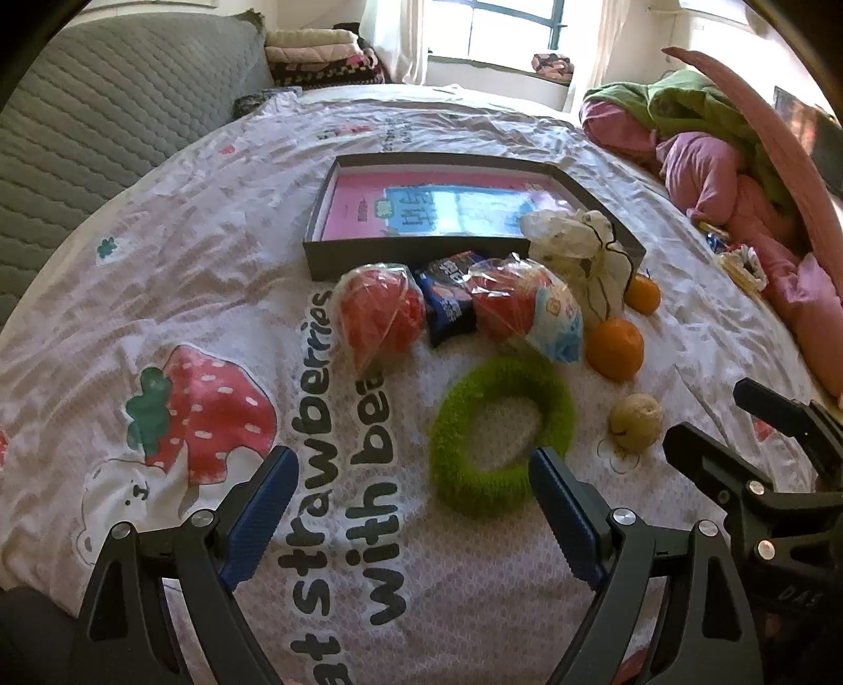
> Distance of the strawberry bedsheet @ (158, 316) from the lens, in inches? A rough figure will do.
It's about 8 in away.
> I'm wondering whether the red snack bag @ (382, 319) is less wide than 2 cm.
no
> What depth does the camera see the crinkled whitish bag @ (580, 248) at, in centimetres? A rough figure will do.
About 18 cm.
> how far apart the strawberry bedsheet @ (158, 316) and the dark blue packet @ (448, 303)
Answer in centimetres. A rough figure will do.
~23 cm
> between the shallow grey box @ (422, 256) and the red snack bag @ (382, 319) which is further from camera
The farther one is the shallow grey box.
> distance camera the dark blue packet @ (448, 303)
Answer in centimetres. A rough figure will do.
Somewhere near 20 cm.
